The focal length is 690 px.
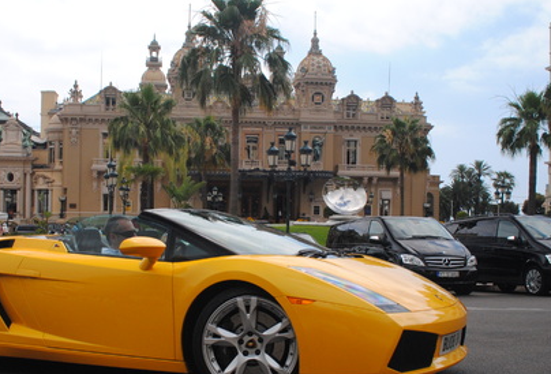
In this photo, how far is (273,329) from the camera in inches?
158

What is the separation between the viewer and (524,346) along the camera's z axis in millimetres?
6207

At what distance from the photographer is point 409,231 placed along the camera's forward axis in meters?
13.8

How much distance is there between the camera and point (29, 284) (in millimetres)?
4699

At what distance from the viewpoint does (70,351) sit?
14.8 feet

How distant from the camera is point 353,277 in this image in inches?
167

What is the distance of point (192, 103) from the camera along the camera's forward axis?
67.1 metres

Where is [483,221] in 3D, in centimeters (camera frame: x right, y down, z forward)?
(446, 76, 1518)

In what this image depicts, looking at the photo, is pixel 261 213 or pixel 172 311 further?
pixel 261 213

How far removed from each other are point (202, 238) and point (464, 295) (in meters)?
10.0

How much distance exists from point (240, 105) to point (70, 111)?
4304cm

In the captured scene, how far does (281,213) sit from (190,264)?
6363 centimetres

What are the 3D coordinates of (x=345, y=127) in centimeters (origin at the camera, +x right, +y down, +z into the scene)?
(701, -595, 7021)

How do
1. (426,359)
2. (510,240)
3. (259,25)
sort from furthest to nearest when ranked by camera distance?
(259,25), (510,240), (426,359)

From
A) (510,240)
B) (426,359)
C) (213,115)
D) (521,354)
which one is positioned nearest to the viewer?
(426,359)

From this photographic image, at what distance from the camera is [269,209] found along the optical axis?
67.7 meters

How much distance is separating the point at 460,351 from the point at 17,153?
75.8 m

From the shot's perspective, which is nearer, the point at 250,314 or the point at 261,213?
the point at 250,314

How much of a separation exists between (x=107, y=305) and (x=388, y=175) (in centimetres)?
6418

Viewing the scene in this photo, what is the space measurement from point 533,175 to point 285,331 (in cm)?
3204

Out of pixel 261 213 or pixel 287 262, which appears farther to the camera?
pixel 261 213

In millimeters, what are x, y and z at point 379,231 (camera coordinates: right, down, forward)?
(2095, 899, 14049)

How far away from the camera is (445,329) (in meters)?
4.18
